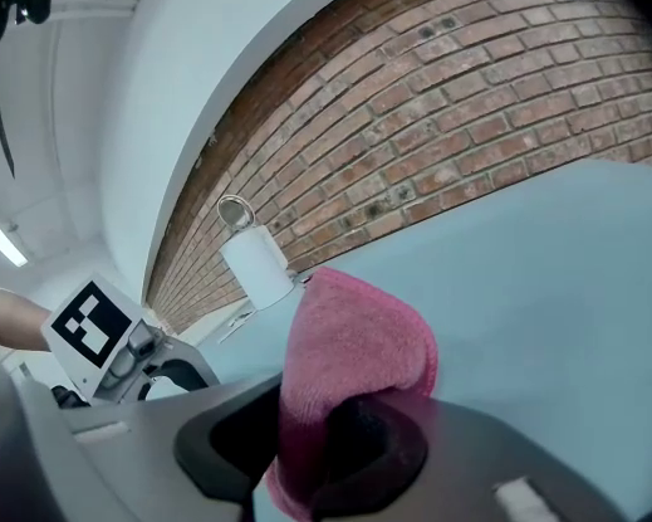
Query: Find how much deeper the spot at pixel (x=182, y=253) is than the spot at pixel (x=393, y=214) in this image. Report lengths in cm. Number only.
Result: 58.7
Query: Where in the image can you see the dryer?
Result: Not in this picture.
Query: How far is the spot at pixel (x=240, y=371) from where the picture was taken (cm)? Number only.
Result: 24.6
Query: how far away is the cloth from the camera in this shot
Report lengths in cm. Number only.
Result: 8.5
